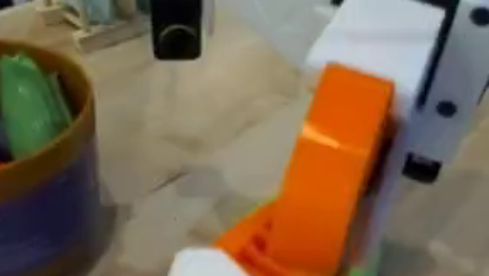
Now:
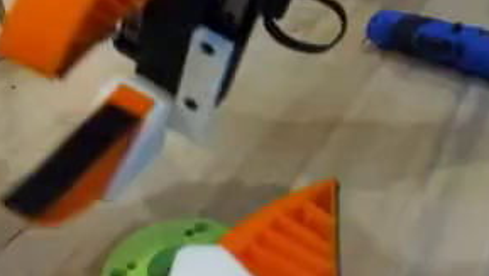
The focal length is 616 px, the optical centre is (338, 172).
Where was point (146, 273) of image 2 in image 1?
hidden
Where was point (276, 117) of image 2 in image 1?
hidden
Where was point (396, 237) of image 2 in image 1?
out of view
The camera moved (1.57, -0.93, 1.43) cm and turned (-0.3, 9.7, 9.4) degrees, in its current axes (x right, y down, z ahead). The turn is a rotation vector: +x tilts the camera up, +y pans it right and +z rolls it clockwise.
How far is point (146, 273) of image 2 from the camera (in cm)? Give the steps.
Same point in image 1: hidden, so can't triangulate
Depth by eye ≈ 34.7 cm
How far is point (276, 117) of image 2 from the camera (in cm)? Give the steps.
Same point in image 1: hidden, so can't triangulate
Depth by eye ≈ 52.0 cm
